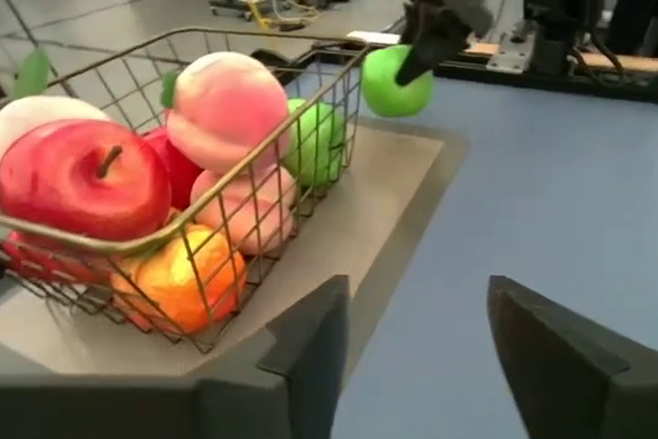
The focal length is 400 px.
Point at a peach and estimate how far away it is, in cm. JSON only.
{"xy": [229, 110], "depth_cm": 22.4}
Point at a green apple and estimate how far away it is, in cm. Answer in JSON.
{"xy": [315, 156], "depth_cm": 34.1}
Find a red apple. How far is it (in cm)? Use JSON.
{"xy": [83, 180], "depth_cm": 22.4}
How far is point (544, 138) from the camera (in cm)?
46.6
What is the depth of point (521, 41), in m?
0.632
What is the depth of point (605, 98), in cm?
54.1
